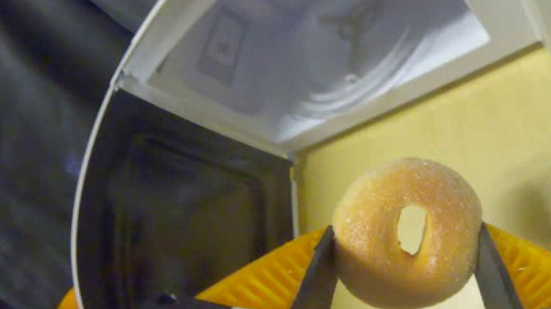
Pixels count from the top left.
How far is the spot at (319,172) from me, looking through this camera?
Roughly 0.408 metres from the viewpoint.
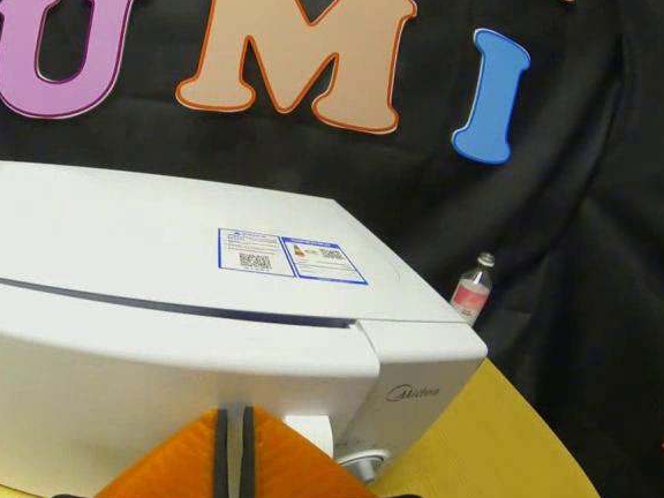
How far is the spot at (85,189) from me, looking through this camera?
Roughly 0.230 metres from the viewpoint.
